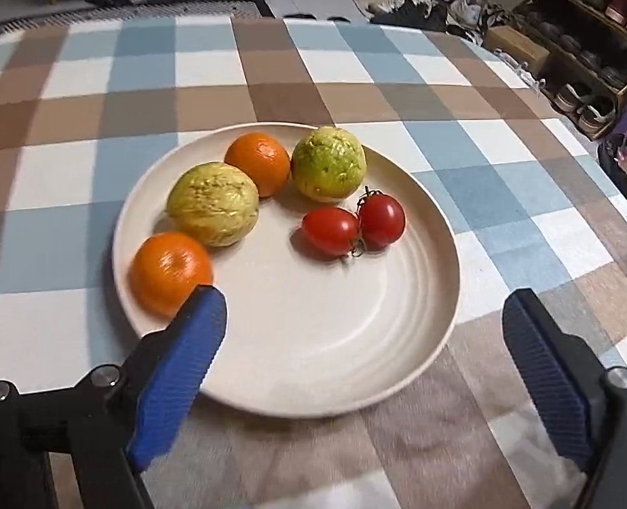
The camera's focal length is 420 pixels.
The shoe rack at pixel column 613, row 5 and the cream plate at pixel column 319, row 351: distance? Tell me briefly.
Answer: About 161.0cm, straight-line.
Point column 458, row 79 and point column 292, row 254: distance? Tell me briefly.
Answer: About 32.6cm, straight-line.
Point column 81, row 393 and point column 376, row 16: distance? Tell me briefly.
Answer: About 177.5cm, straight-line.
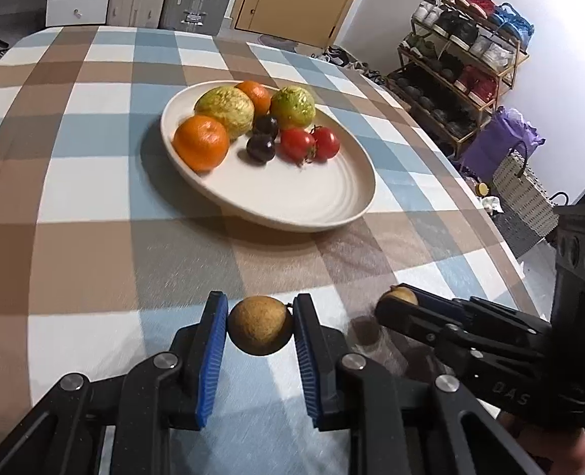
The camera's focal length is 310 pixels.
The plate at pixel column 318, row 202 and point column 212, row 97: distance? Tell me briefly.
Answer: About 12.6cm, straight-line.
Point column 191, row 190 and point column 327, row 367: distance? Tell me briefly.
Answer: About 17.5cm, straight-line.
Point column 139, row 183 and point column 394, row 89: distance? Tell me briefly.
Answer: About 185.4cm, straight-line.
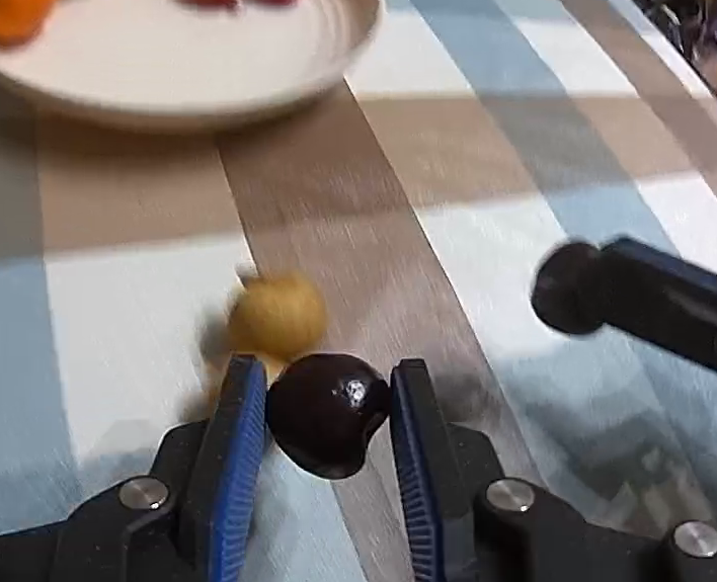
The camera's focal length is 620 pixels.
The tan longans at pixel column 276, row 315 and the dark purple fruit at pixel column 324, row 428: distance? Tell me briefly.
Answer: About 4.9cm, straight-line.
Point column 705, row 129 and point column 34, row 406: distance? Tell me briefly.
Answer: About 39.5cm, straight-line.
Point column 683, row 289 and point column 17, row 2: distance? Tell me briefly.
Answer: About 24.2cm, straight-line.
